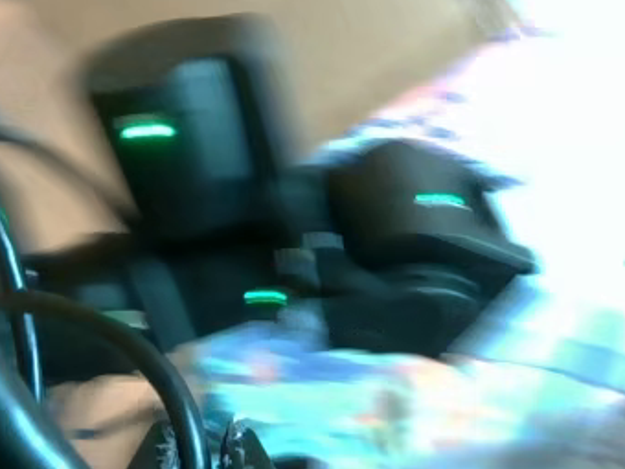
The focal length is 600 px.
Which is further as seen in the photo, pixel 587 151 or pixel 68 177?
pixel 587 151

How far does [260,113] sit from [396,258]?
0.223 feet

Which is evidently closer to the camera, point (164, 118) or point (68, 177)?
point (164, 118)

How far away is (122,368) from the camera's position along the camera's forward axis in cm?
22.7

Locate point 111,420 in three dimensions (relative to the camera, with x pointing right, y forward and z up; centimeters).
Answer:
(-17.3, 49.1, -16.0)

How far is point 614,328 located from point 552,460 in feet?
0.424

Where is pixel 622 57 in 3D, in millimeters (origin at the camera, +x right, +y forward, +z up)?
(367, 789, 213)

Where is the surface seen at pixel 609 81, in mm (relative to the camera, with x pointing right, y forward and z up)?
(358, 802, 187)

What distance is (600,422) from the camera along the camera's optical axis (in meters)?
0.355

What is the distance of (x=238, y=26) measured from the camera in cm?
19.4

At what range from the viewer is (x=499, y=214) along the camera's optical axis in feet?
0.791

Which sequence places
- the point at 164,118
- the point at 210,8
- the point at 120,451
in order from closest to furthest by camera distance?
the point at 164,118 < the point at 120,451 < the point at 210,8

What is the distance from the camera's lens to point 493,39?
2.511 feet

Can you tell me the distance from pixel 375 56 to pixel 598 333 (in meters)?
0.569

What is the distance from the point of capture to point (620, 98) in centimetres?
81.4

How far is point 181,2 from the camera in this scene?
0.709m

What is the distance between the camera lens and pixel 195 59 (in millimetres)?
184

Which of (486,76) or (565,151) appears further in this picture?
(565,151)

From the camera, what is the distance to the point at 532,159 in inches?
33.38

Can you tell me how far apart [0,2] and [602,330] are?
695 mm

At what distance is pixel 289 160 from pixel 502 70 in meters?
0.648

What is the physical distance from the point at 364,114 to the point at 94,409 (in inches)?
20.02

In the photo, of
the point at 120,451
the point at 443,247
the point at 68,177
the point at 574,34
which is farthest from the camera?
the point at 574,34
